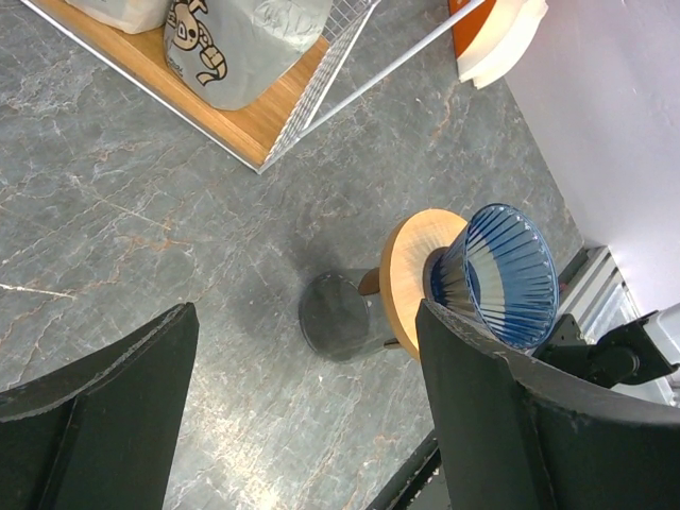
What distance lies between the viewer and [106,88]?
0.362 metres

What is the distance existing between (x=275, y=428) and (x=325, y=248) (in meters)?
0.176

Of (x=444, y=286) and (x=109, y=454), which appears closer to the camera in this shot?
(x=109, y=454)

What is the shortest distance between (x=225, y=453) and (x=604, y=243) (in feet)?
2.442

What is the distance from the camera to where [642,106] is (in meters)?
0.700

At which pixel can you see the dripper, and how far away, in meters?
(497, 274), 0.347 meters

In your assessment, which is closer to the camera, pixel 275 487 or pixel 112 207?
pixel 112 207

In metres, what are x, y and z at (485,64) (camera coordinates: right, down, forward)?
(0.201, -0.266, 0.650)

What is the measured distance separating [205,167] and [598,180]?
0.670 metres

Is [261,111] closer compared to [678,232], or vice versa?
[261,111]

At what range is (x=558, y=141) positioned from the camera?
0.800 m

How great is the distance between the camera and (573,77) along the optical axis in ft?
2.438

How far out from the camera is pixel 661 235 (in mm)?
760

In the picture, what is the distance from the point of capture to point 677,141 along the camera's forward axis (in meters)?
0.692

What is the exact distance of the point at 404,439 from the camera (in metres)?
0.466

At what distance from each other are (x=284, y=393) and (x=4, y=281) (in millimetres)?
230

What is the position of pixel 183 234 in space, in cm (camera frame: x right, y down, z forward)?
(-13.1, -1.7, 37.4)

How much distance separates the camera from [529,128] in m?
0.820
